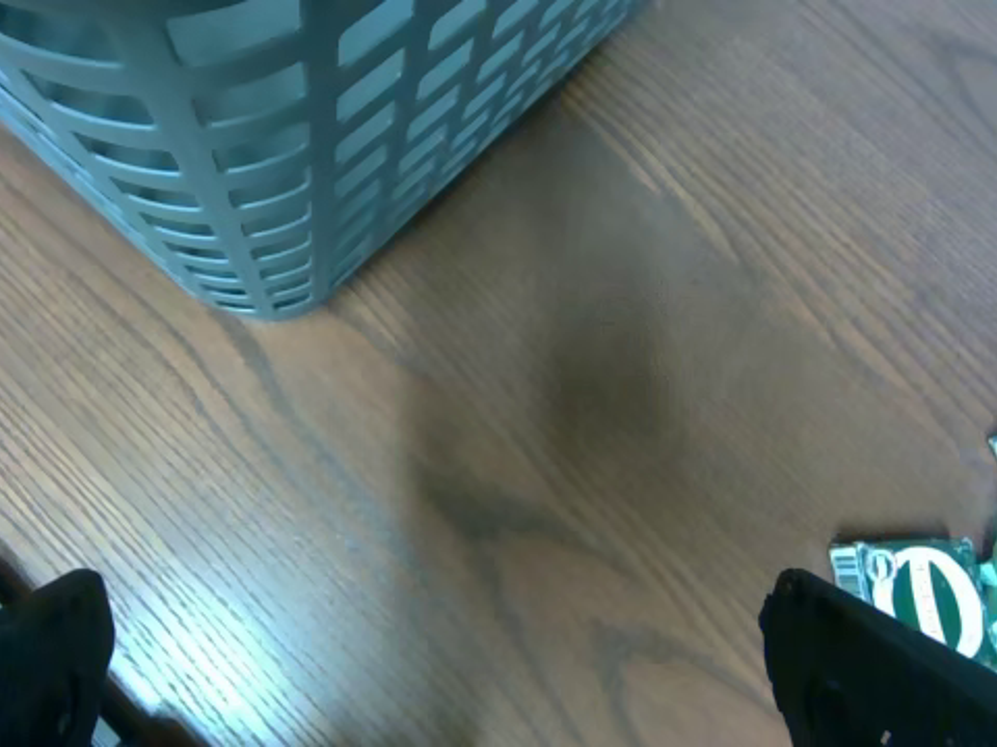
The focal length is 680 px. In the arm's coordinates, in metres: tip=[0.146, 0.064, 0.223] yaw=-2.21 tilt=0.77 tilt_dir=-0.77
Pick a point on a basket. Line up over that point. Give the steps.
Basket: pixel (254, 125)
Where the gripper would land: (362, 595)
Error right in the picture: about -0.038 m
Error up in the picture: about 0.114 m
Picture right, in the arm's axes = (cos(yaw), sin(yaw)) = (cos(-2.21), sin(-2.21)) = (-0.597, -0.803)
Picture up, in the arm's axes = (-sin(yaw), cos(yaw)) = (0.803, -0.597)
Move = error right * picture right + error up * picture up = -0.038 * (-0.597, -0.803) + 0.114 * (0.803, -0.597) = (0.114, -0.038) m
Target = tip + move = (0.146, 0.064) + (0.114, -0.038) = (0.260, 0.026) m
Length of the move = sqrt(0.114^2 + (-0.038)^2) = 0.120 m
Lined up before the move (within 0.02 m)? 0.120 >= 0.02, so no
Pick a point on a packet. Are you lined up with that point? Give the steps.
Packet: pixel (914, 577)
Where the gripper would land: (362, 595)
Error right in the picture: about 0.268 m
Error up in the picture: about 0.010 m
Picture right, in the arm's axes = (cos(yaw), sin(yaw)) = (cos(-2.21), sin(-2.21)) = (-0.597, -0.803)
Picture up, in the arm's axes = (-sin(yaw), cos(yaw)) = (0.803, -0.597)
Move = error right * picture right + error up * picture up = 0.268 * (-0.597, -0.803) + 0.010 * (0.803, -0.597) = (-0.152, -0.221) m
Target = tip + move = (0.146, 0.064) + (-0.152, -0.221) = (-0.006, -0.157) m
Length of the move = sqrt((-0.152)^2 + (-0.221)^2) = 0.268 m
Lined up (within 0.02 m)? 0.268 >= 0.02, so no
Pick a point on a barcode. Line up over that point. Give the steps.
Barcode: pixel (846, 559)
Where the gripper would land: (362, 595)
Error right in the picture: about 0.246 m
Error up in the picture: about 0.020 m
Picture right, in the arm's axes = (cos(yaw), sin(yaw)) = (cos(-2.21), sin(-2.21)) = (-0.597, -0.803)
Picture up, in the arm's axes = (-sin(yaw), cos(yaw)) = (0.803, -0.597)
Move = error right * picture right + error up * picture up = 0.246 * (-0.597, -0.803) + 0.020 * (0.803, -0.597) = (-0.131, -0.209) m
Target = tip + move = (0.146, 0.064) + (-0.131, -0.209) = (0.015, -0.145) m
Length of the move = sqrt((-0.131)^2 + (-0.209)^2) = 0.247 m
Lined up before the move (within 0.02 m)? 0.247 >= 0.02, so no
